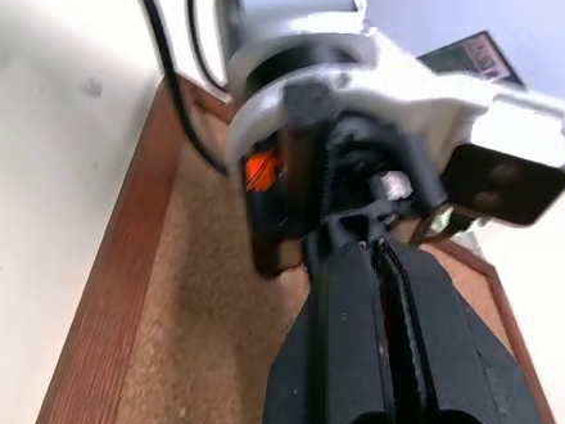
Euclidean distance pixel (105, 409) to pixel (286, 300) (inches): 3.8
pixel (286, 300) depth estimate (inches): 9.0
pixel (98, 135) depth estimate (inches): 8.9
